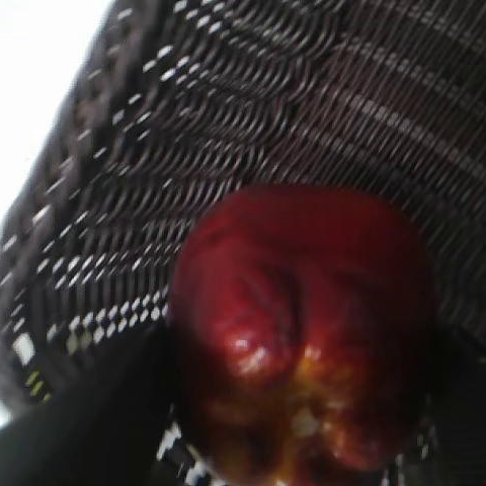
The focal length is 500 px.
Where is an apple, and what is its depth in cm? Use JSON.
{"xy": [282, 385], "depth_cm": 9.6}
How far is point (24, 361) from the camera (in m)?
0.197
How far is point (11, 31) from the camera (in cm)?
26.3
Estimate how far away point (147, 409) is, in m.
0.099
